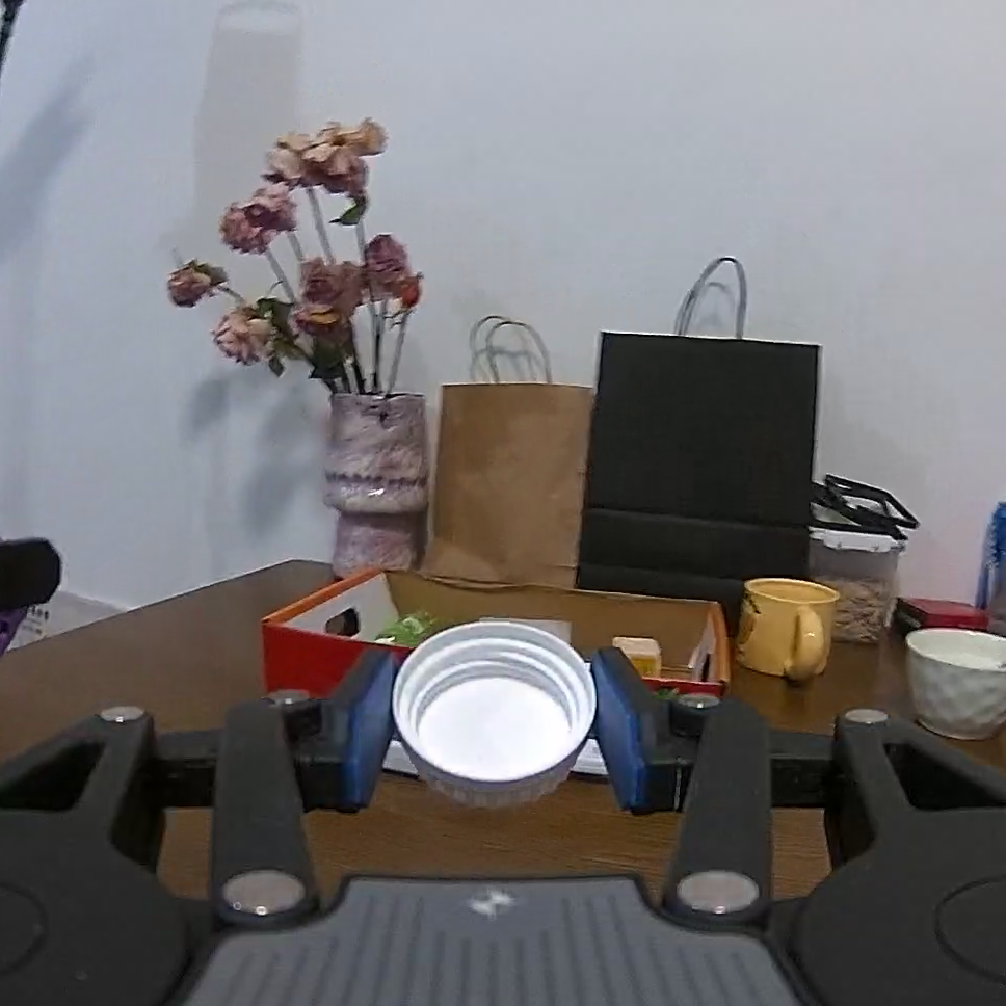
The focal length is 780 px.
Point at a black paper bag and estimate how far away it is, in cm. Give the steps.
Location: (707, 451)
Edge pixels: (585, 465), (812, 485)
Apparent span = √((812 - 585)² + (485 - 465)²) = 228 px
Real span ≈ 25.6 cm
Depth = focal length · real span / apparent span = 780 · 25.6 / 228 = 87.6 cm
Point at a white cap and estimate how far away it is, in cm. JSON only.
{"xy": [494, 711], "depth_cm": 13.7}
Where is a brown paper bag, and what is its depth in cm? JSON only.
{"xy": [514, 482], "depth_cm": 94.7}
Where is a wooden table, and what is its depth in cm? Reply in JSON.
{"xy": [798, 855], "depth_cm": 37.8}
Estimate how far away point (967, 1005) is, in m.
0.037
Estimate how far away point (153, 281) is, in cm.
119.7
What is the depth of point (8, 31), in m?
0.869
